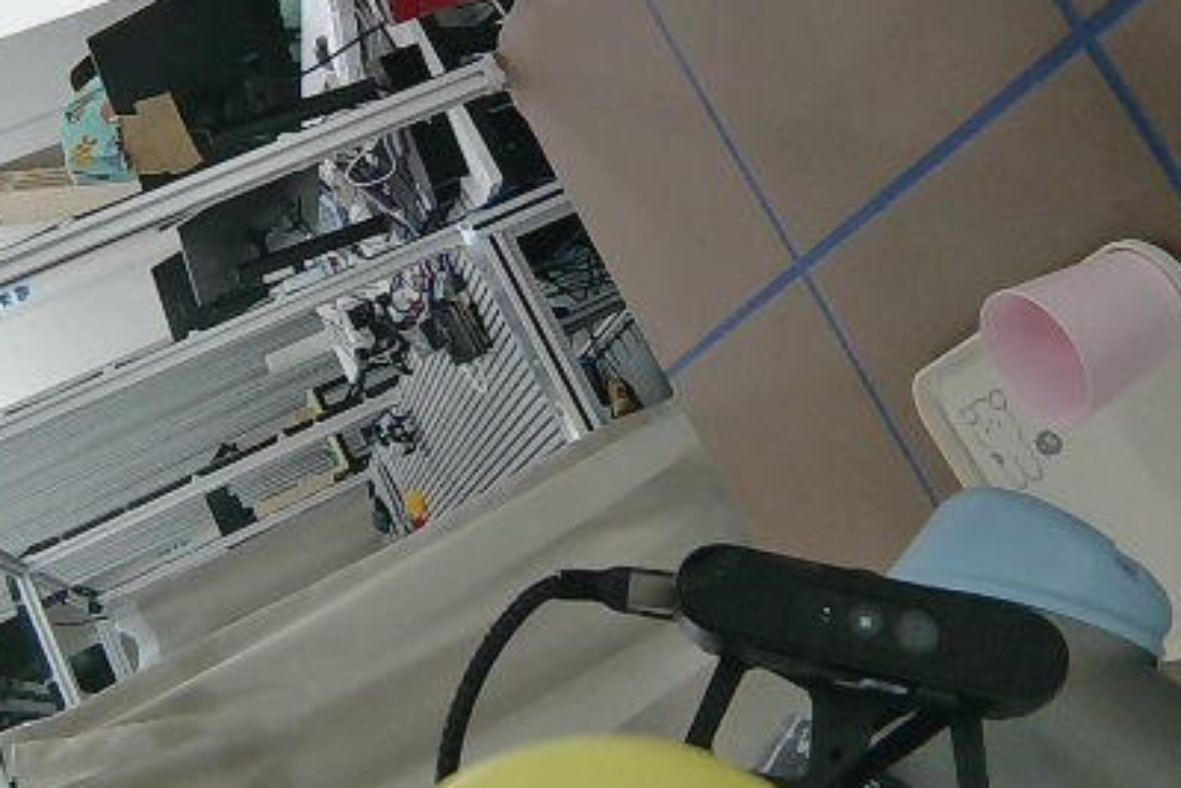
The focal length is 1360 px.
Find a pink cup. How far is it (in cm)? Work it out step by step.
Location: (1082, 332)
Endpoints: (1000, 376), (1177, 287)
Apparent size = √((1177 - 1000)² + (376 - 287)²) = 198 px
Actual size ≈ 9.8 cm
Distance from the camera = focal length × actual size / apparent size = 1360 × 9.8 / 198 = 67.3 cm
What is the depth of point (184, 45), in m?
2.228
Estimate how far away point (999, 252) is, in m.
0.830
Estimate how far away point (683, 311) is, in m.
1.328
